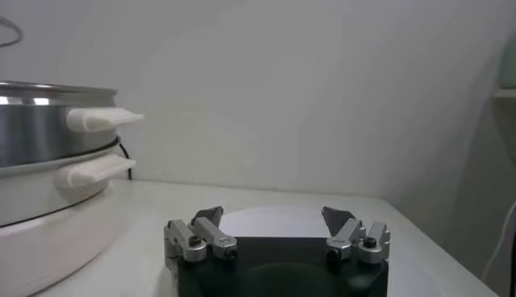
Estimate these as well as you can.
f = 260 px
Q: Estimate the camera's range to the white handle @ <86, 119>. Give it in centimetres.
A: 27.9
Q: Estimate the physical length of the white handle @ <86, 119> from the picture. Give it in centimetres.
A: 9.1
